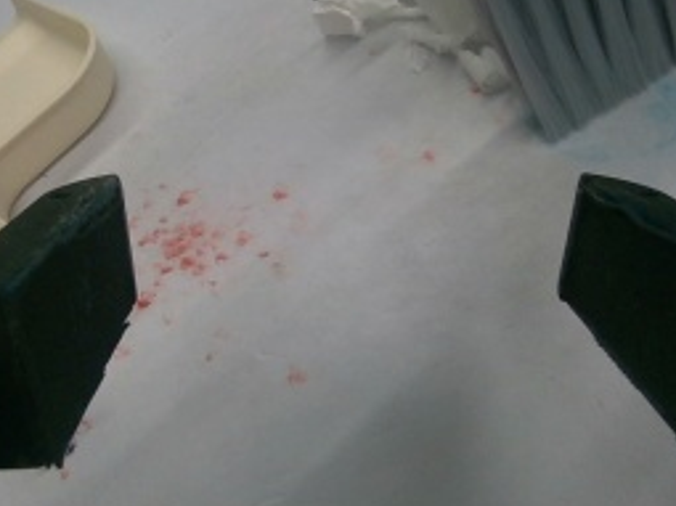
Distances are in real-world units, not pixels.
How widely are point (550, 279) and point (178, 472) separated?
0.331 ft

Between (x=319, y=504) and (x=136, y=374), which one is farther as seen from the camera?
(x=136, y=374)

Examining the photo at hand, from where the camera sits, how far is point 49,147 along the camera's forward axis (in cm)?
19.8

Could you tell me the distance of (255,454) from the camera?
13.4 cm

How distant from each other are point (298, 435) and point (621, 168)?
10.9 cm

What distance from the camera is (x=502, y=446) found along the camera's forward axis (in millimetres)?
124

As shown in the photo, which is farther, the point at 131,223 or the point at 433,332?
the point at 131,223

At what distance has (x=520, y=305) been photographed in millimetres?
140

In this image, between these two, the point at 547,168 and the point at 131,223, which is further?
the point at 131,223

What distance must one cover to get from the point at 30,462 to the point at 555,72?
0.149 m

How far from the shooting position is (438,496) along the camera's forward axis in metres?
0.122

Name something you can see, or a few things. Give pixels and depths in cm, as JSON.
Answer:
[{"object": "bristles", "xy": [616, 9], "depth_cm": 15.4}]

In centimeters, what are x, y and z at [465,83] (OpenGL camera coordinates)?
(4.0, 5.4, -18.3)

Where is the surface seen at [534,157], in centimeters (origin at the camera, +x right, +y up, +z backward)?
(5.5, 2.7, -16.2)

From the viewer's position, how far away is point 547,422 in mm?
125

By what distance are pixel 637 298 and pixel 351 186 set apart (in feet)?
0.318

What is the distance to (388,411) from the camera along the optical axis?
133mm

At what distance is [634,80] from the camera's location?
6.53 inches
